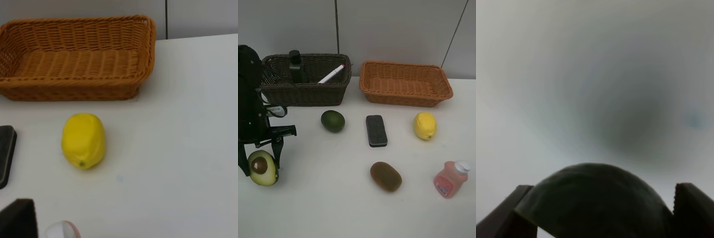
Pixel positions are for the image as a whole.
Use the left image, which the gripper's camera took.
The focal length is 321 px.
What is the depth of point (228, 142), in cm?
46.6
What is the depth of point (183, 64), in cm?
58.8
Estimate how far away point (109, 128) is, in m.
0.500
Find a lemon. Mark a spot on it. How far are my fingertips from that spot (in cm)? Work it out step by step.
Where the fingertips would meet: at (151, 213), depth ≈ 12.0 cm
Lemon: at (83, 139), depth ≈ 42.3 cm
Ahead = object depth - fingertip depth = 42.3 - 12.0 = 30.3 cm
Right of the fingertips ≈ -7.7 cm
Down from the fingertips ≈ -1.8 cm
Straight-line distance = √(ahead² + right² + down²) = √(30.3² + (-7.7)² + (-1.8)²) = 31.3 cm
